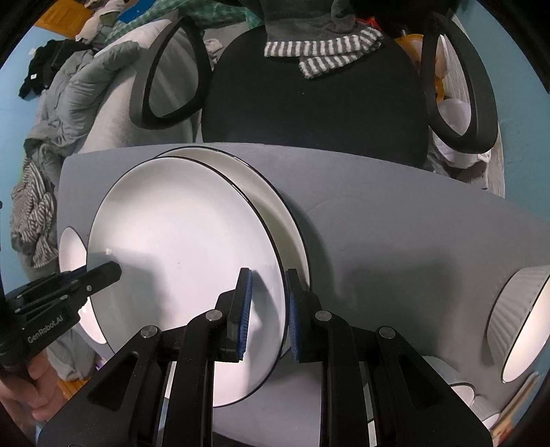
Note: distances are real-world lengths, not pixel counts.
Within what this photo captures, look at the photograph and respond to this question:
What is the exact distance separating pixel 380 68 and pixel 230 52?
0.338 metres

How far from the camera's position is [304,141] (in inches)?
14.22

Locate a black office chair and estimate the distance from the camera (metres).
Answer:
[309,103], 0.348 metres

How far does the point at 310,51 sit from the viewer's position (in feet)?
1.031

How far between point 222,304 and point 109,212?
127 mm

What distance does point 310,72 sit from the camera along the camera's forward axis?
0.329 m

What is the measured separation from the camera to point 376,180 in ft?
0.416

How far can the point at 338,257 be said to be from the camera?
13.8 cm

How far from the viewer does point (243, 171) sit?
0.392ft

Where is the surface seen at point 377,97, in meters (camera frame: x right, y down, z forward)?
(0.209, -0.237, 0.306)

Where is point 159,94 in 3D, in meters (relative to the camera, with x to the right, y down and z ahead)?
(-0.432, -0.520, 0.656)

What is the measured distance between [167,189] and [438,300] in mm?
218

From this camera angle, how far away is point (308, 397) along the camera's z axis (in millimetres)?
150

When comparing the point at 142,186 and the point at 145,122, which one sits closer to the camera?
the point at 142,186

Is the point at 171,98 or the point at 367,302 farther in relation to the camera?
the point at 171,98

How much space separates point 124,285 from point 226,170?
0.135 m

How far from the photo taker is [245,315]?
85 millimetres

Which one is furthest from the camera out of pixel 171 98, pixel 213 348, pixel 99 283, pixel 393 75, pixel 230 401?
pixel 171 98
